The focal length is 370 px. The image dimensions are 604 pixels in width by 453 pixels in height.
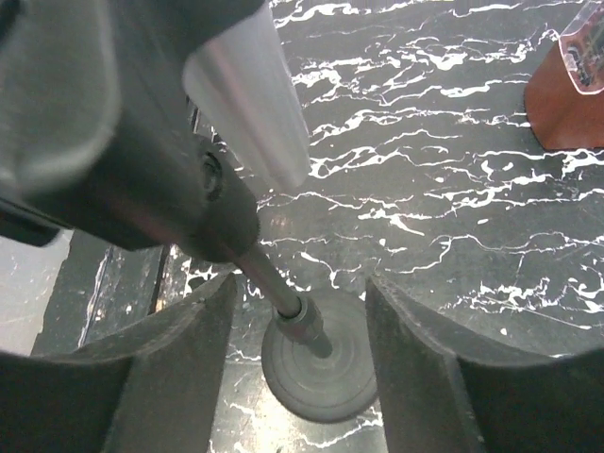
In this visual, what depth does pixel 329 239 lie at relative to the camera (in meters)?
0.37

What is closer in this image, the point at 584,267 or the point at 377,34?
the point at 584,267

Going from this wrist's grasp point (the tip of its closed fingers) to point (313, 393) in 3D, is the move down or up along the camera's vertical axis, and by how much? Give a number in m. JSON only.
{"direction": "down", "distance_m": 0.115}

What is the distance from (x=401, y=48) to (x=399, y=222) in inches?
9.90

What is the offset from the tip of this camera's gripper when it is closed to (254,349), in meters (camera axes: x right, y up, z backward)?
(-0.041, -0.087, -0.181)

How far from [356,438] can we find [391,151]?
0.912 feet

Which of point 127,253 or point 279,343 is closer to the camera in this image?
point 279,343

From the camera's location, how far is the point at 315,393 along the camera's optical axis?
30.5cm

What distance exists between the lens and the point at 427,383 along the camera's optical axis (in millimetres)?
74

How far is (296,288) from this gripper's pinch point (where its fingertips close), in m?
0.20

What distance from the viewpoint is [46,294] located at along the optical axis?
39.6 centimetres

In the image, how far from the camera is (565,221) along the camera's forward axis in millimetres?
333

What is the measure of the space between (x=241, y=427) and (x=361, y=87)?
389 millimetres

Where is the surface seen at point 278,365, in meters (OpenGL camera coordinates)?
(-0.020, -0.117, -0.319)

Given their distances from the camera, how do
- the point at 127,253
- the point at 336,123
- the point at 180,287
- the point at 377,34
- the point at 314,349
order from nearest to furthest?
the point at 314,349 < the point at 180,287 < the point at 127,253 < the point at 336,123 < the point at 377,34

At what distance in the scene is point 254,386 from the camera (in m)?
0.32

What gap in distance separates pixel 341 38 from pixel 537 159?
295 millimetres

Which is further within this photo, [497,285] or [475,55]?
[475,55]

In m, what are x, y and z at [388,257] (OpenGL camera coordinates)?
(0.080, -0.025, -0.347)

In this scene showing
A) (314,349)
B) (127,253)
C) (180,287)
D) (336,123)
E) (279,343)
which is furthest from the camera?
(336,123)

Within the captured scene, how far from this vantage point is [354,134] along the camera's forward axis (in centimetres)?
42.0

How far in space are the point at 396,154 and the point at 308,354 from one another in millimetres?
226

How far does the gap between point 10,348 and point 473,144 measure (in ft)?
1.71

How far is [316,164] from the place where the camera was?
410 millimetres

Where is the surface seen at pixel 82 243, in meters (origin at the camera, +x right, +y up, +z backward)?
(-0.251, -0.014, -0.420)

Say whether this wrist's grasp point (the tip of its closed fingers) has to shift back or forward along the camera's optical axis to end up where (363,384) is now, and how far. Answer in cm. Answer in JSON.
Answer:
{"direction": "forward", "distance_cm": 15.2}

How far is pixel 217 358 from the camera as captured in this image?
114mm
